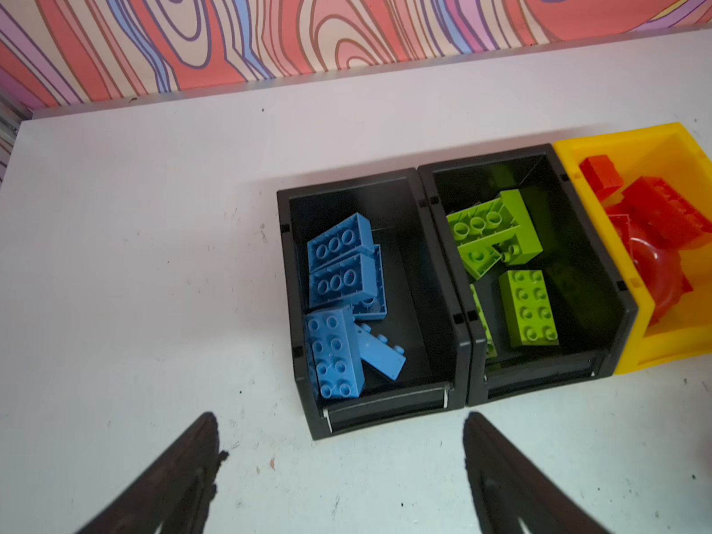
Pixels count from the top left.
> Q: lateral offset of the black container at <425, 325> from the end effector's fingertips. In cm, please. Just the number. Count right as positive.
7.7
> Report the distance the on-edge blue brick at <330, 338> lies ahead of the fingertips along the gripper's heading. In cm, please. Just the number.
12.2
> Report the depth value at the black container at <425, 325>. In cm, please. Just the number.
26.5
